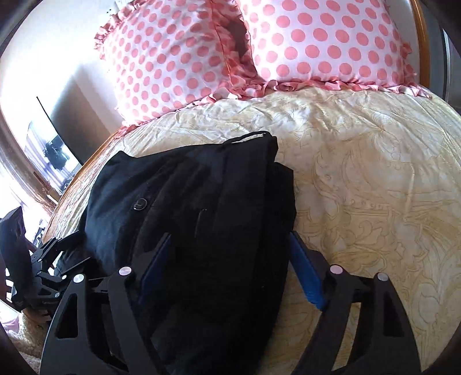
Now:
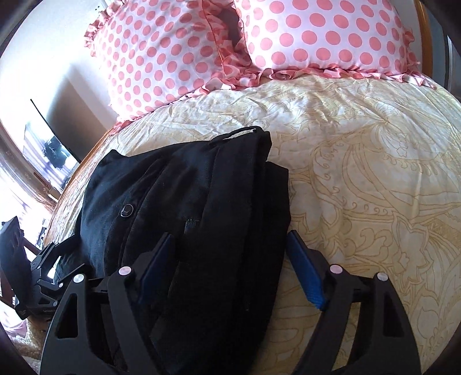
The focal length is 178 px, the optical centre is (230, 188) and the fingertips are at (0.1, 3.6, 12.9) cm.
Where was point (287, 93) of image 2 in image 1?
[290, 104]
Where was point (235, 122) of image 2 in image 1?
[242, 129]
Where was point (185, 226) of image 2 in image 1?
[198, 221]
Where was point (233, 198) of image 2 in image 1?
[245, 193]
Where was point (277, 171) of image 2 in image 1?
[284, 171]
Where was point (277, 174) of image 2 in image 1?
[283, 174]
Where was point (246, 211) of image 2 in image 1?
[256, 209]
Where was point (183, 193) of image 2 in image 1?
[196, 190]
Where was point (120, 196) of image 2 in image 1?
[132, 192]
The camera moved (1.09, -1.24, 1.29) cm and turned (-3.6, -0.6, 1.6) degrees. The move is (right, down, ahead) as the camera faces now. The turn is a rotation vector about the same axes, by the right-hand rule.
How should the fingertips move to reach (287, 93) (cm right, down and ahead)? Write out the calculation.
Same point in image 1: (290, 104)
Lens distortion: too large to triangulate
Estimated depth ~ 23.9 cm
Right of the camera ~ 8.9 cm
Down from the camera ~ -14.8 cm
Offset = (right, down, depth) - fingertips = (8.9, -14.8, 23.9) - (0.1, 3.6, 12.9) = (8.8, -18.4, 11.0) cm
Between the fingers? no
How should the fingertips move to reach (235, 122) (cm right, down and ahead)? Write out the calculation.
Same point in image 1: (242, 129)
Lens distortion: small
Corrected for the turn = (242, 129) rotated by (3.6, 0.6, -1.6) degrees = (242, 116)
Parallax in x = 242 - 235 = 7 px, too small to triangulate
Estimated depth ~ 23.7 cm
Right of the camera ~ 0.8 cm
Down from the camera ~ -9.2 cm
Offset = (right, down, depth) - fingertips = (0.8, -9.2, 23.7) - (0.1, 3.6, 12.9) = (0.7, -12.8, 10.8) cm
Between the fingers? no
